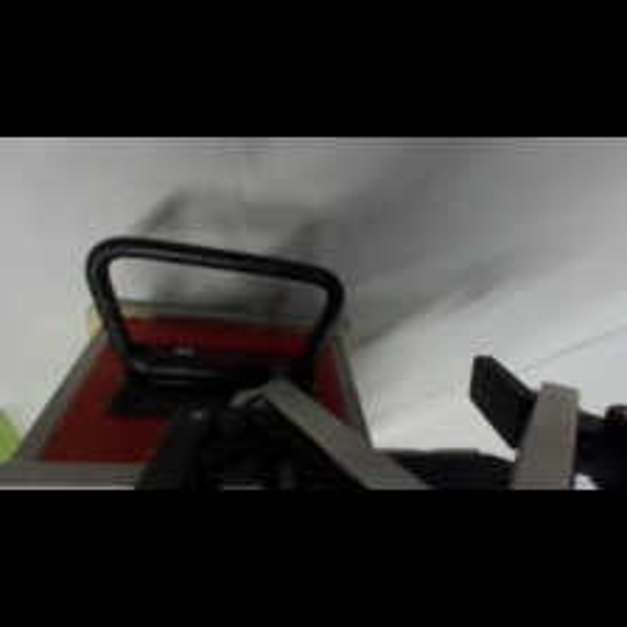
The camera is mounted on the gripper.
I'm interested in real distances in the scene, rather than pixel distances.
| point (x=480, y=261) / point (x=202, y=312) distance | 0.166 metres |
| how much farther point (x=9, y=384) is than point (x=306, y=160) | 0.053 metres |
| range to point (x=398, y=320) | 0.220 metres |
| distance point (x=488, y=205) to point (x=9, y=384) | 0.306 metres |
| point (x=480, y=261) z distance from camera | 0.202 metres |
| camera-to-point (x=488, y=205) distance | 0.183 metres |
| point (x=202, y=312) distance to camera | 0.195 metres |
